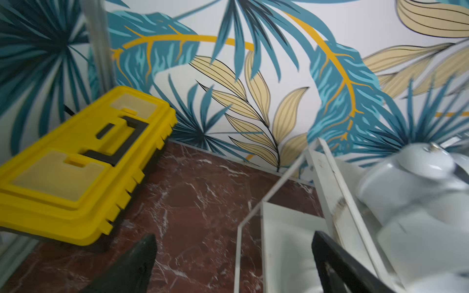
How far ahead of your fingertips is the yellow toolbox located at <69, 181>, counting only the way the gripper faces? No need to be exact.

15 centimeters

Do we move right or left to line up with the yellow toolbox located at <69, 181>?

left

